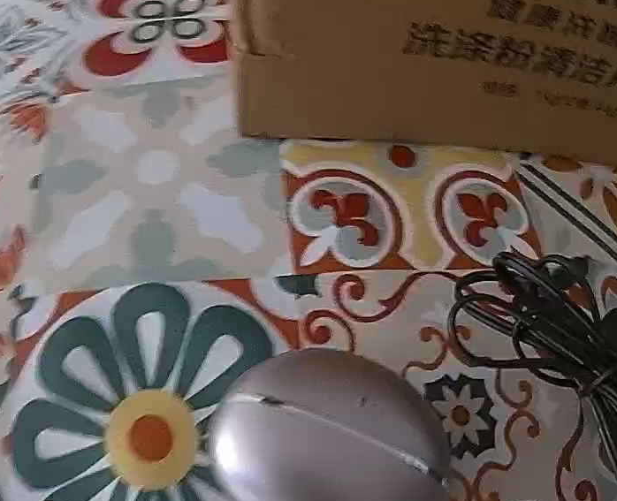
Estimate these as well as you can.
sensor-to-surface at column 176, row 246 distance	0.175 metres
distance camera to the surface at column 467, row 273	0.178 metres
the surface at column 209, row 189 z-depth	0.188 metres
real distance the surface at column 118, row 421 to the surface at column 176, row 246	0.060 metres
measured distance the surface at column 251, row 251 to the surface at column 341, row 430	0.075 metres
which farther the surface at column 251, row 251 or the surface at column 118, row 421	The surface at column 251, row 251
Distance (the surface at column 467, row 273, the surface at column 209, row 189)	0.093 metres
